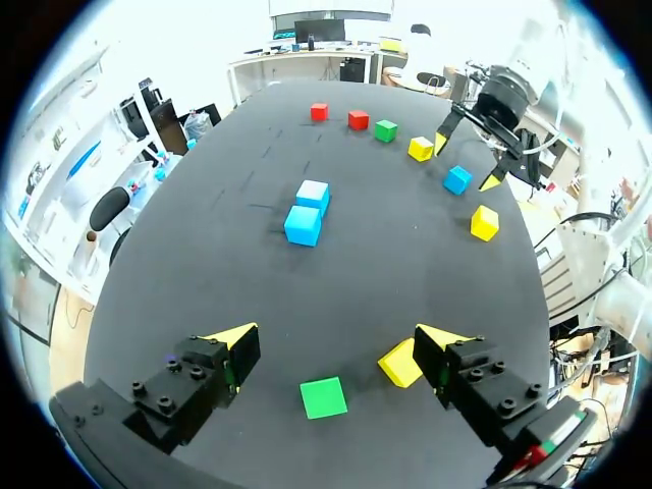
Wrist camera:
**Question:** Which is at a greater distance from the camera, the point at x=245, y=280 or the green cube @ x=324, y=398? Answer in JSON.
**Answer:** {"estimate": "point at x=245, y=280"}

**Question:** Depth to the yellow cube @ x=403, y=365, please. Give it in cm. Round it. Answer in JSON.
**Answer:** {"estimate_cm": 14}

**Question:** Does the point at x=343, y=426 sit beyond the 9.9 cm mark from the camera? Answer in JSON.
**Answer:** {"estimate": true}

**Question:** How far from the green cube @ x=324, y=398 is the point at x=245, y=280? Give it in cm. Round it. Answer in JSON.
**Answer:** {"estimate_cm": 14}

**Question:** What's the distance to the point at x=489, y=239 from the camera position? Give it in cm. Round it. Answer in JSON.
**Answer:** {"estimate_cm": 24}

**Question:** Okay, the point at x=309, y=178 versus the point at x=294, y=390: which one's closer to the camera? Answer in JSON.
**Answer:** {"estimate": "point at x=294, y=390"}

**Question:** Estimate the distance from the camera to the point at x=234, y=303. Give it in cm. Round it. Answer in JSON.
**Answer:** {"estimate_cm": 20}

